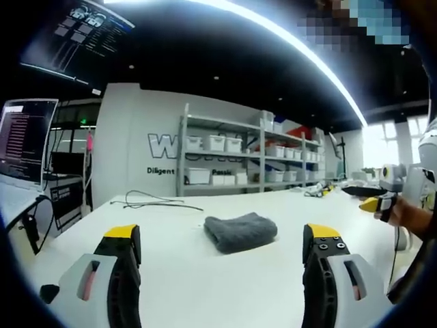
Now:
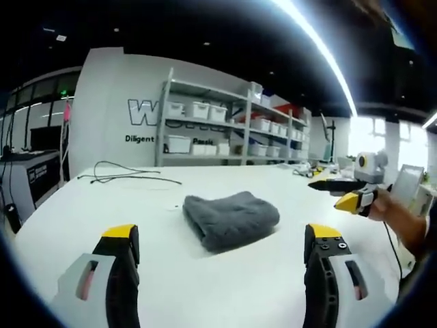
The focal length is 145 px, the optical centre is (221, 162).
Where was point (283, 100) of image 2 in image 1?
[294, 124]
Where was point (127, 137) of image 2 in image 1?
[148, 169]
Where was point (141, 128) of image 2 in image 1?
[161, 160]
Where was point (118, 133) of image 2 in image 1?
[140, 165]
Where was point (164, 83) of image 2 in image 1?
[181, 117]
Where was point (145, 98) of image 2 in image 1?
[163, 132]
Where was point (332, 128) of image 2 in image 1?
[342, 144]
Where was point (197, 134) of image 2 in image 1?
[216, 165]
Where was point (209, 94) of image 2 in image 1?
[224, 127]
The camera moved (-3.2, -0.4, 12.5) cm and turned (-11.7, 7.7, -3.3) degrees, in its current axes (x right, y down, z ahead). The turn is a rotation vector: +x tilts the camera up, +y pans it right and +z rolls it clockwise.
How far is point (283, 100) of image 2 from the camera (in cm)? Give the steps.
Match in image 1: (294, 124)
Lens distortion: too large to triangulate
Depth by eye ~ 400.8 cm
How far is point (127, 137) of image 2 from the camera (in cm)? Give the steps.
Match in image 1: (148, 169)
Lens distortion: too large to triangulate
Depth by eye ~ 203.6 cm
